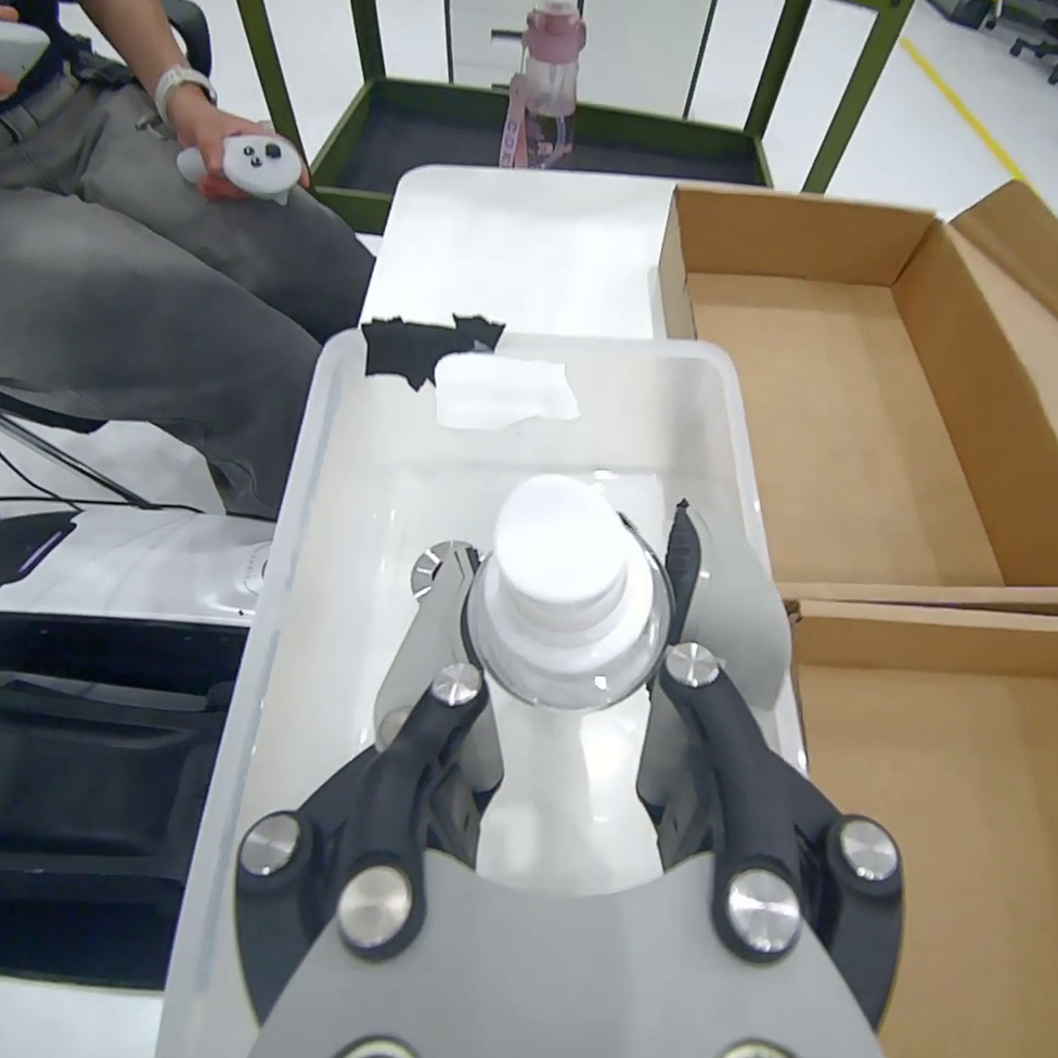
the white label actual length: 7.2 cm.
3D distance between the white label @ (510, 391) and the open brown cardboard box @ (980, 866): 34.3 cm.
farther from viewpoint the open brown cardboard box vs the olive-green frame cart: The olive-green frame cart.
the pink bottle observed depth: 66.2 cm.
